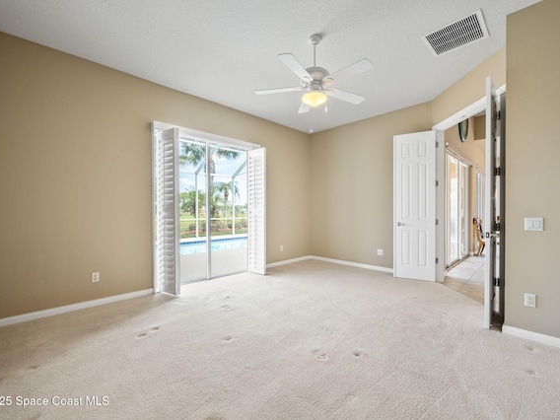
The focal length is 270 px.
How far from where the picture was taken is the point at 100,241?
139 inches

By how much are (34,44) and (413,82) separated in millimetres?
4734

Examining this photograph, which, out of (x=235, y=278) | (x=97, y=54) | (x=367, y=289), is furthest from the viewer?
(x=235, y=278)

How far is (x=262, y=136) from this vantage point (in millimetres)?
5520

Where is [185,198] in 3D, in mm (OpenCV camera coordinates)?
(-1693, -206, 4886)

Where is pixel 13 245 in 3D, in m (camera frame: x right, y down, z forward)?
(-2.85, 0.38, 2.97)

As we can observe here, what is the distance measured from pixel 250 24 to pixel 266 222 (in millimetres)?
3497

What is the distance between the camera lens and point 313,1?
2.32 meters

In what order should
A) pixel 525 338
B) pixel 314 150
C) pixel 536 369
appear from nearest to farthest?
pixel 536 369, pixel 525 338, pixel 314 150

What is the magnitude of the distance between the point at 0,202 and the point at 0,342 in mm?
1384

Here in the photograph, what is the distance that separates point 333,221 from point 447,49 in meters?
3.78

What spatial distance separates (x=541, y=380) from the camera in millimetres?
1815

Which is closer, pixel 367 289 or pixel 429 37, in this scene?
pixel 429 37

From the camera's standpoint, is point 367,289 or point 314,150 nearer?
point 367,289

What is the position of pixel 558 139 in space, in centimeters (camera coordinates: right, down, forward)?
(245, -62, 223)

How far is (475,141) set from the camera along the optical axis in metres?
6.80

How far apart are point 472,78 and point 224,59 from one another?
10.5 feet

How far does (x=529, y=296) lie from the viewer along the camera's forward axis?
238 cm

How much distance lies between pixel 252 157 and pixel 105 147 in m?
2.42

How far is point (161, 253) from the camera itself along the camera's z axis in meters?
4.00

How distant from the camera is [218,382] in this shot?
1920 millimetres

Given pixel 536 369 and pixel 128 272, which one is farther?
pixel 128 272

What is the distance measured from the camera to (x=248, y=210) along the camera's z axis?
528 cm
